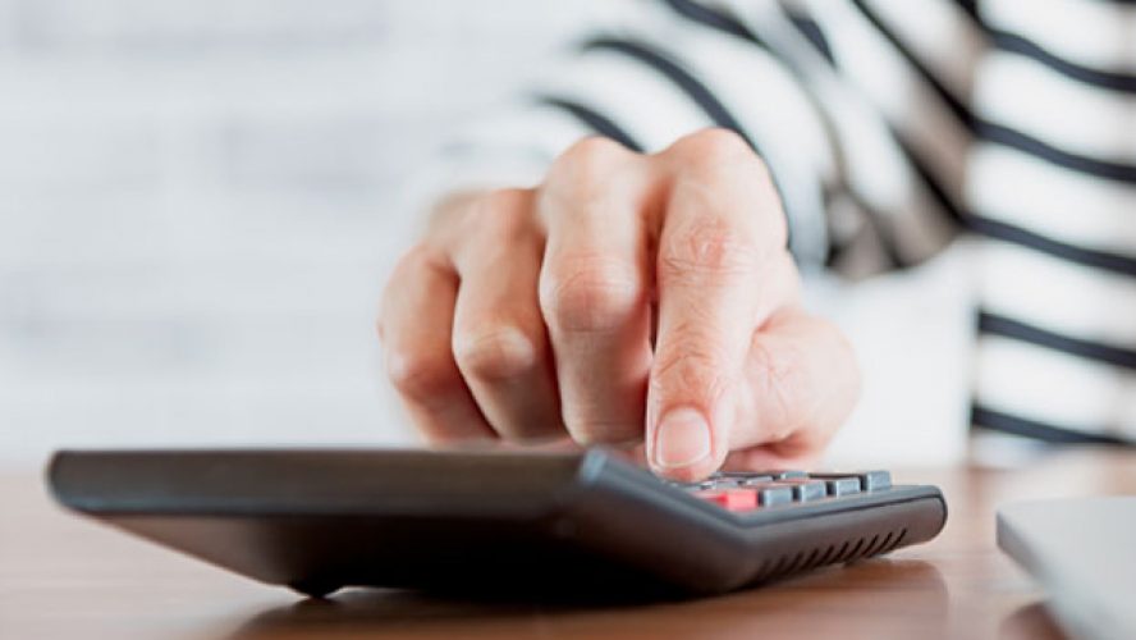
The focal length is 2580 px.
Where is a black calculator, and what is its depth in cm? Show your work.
Position in the image: (493, 515)
Endpoints: (55, 493), (938, 530)
Apparent size = √((938 - 55)² + (530 - 493)²) = 884 px
Actual size ≈ 16.5 cm
Distance from the camera = focal length × actual size / apparent size = 2580 × 16.5 / 884 = 48.2 cm
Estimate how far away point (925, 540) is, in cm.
60.5
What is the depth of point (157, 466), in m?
0.482
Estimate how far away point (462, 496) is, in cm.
46.2
